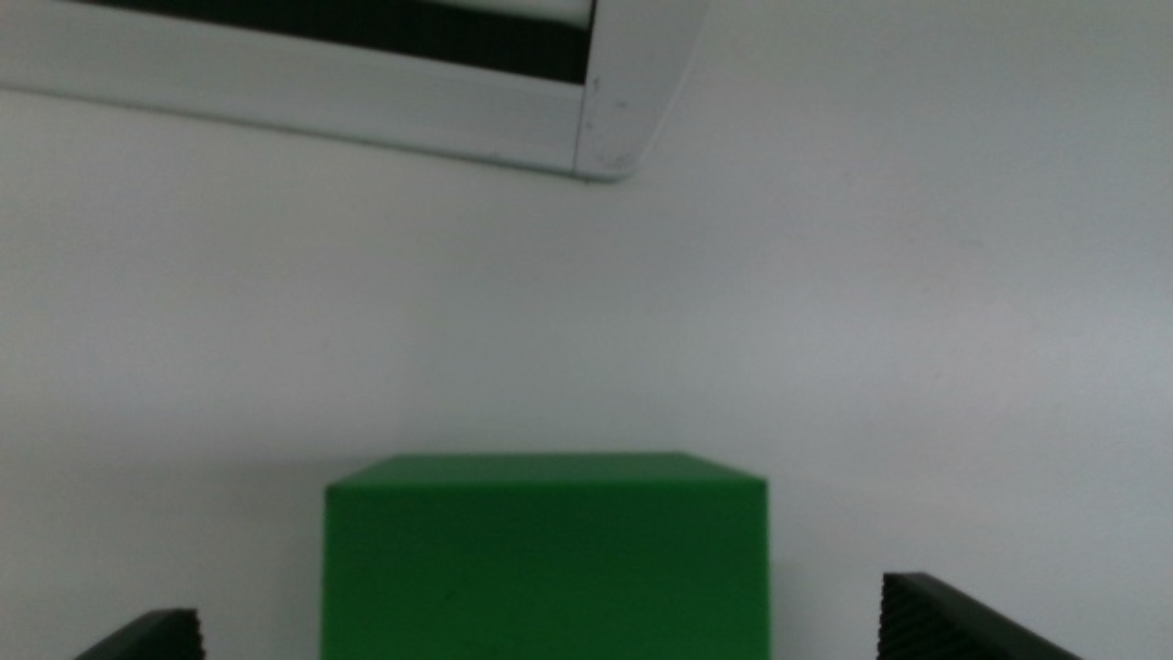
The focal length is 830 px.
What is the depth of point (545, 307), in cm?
15.6
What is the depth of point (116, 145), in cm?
15.5
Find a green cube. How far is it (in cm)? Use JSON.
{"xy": [510, 556], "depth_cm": 11.9}
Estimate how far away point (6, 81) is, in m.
0.154
